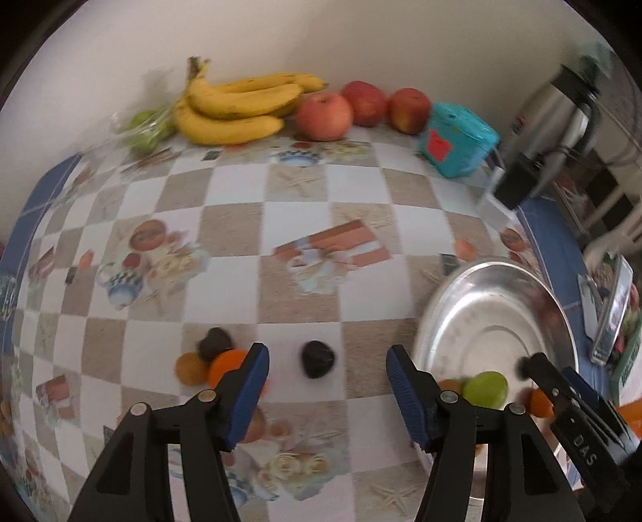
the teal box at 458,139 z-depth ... 23.0 centimetres
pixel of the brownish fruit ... 191,368
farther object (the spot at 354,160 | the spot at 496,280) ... the spot at 354,160
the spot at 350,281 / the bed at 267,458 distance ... can't see any bed
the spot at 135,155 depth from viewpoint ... 26.8 centimetres
